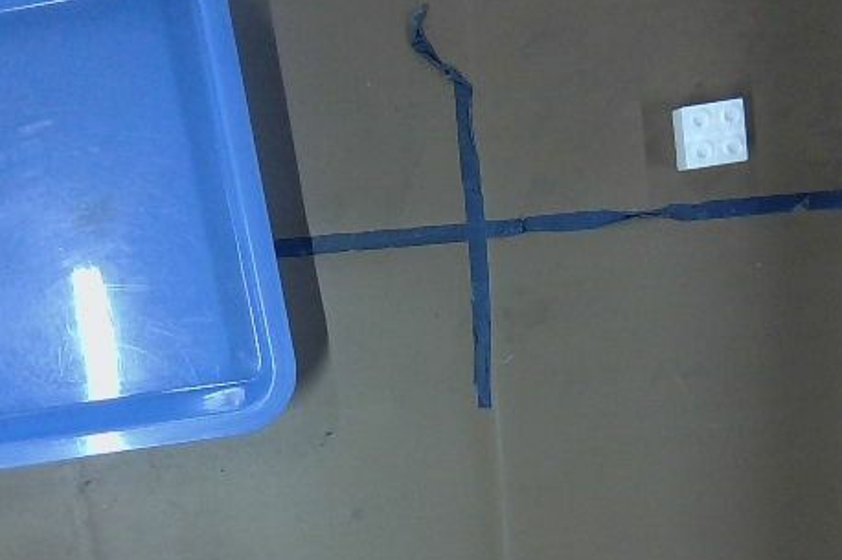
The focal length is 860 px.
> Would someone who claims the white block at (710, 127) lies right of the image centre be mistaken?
No.
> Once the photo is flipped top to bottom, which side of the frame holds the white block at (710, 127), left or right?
Right.
